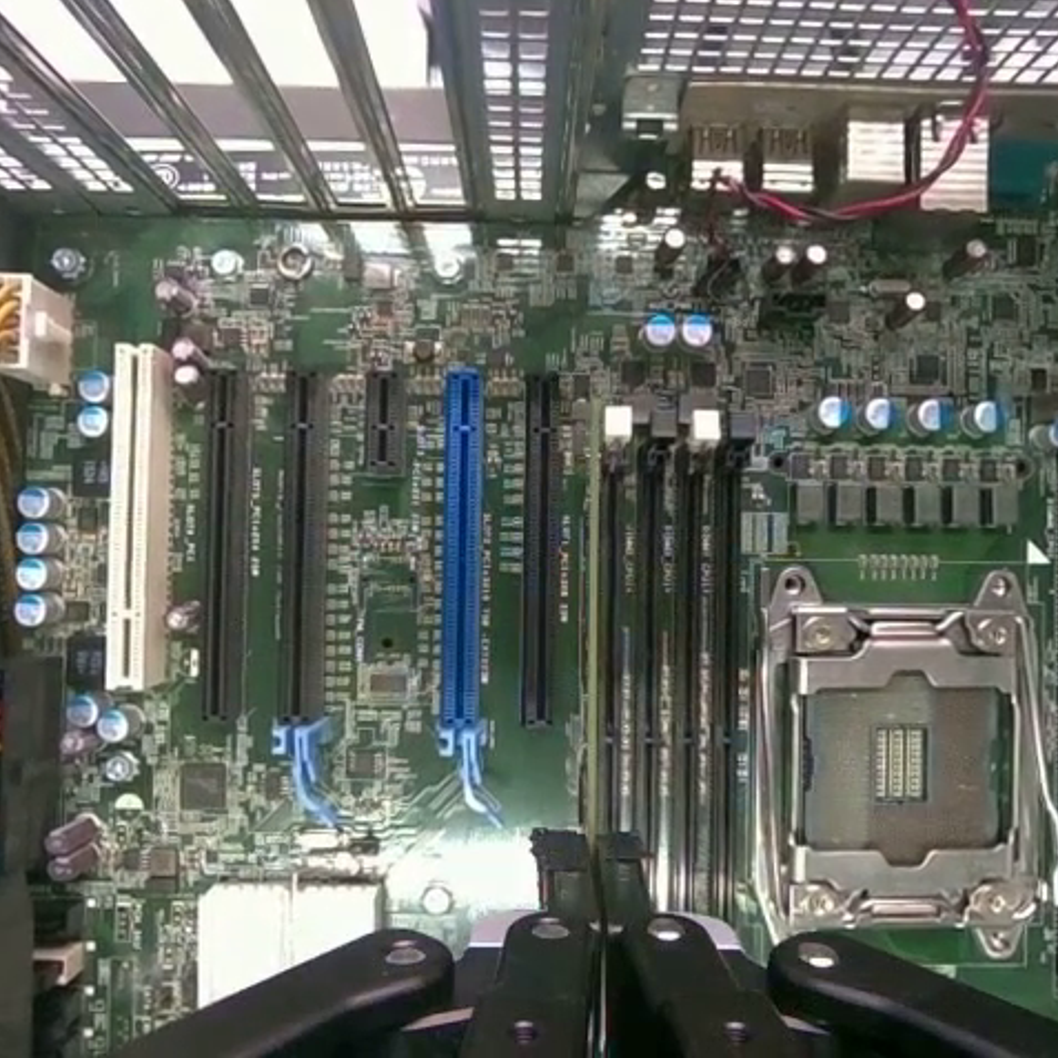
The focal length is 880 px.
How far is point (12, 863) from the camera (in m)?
0.204
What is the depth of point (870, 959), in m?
0.094
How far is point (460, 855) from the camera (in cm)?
22.9
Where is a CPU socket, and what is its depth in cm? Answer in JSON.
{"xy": [901, 797], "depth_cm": 23.0}
